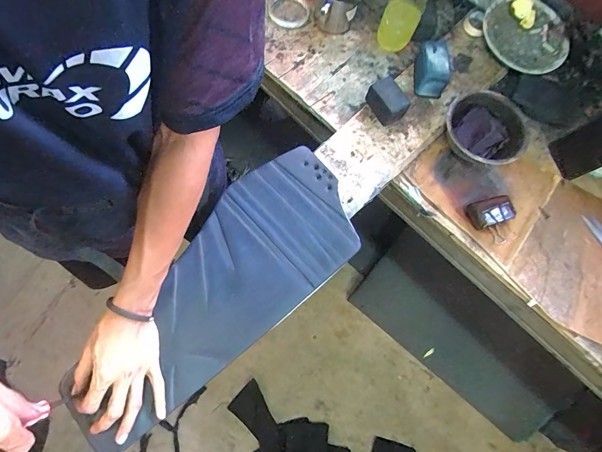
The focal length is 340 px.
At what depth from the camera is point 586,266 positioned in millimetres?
606

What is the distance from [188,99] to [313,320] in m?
1.20

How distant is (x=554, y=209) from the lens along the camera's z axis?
25.19 inches

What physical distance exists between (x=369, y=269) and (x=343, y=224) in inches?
34.18

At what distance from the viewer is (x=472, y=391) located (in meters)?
1.29

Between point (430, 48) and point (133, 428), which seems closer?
point (133, 428)

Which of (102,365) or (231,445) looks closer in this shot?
(102,365)

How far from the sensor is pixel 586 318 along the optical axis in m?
0.59

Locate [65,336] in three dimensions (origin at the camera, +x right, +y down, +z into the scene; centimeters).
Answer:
(-92.5, 43.4, 123.6)

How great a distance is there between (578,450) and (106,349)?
1755mm

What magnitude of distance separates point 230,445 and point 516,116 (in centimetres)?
131.6

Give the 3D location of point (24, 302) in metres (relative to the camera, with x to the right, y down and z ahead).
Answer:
(-1.103, 0.303, 1.248)

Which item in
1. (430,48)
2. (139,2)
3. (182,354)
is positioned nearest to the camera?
(139,2)

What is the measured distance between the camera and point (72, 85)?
0.23m

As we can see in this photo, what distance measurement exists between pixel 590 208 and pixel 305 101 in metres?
0.55

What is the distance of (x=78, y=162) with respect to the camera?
0.31m

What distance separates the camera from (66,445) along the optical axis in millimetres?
1124

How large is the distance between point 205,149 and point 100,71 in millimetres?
139

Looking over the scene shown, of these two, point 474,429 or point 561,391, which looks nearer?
point 561,391

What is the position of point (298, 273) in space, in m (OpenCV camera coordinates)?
(-0.006, 0.073, 0.511)

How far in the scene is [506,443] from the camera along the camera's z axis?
133.5 cm

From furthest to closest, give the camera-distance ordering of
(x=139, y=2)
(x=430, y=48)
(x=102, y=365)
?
1. (x=430, y=48)
2. (x=102, y=365)
3. (x=139, y=2)

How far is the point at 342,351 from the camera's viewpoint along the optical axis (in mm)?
1346
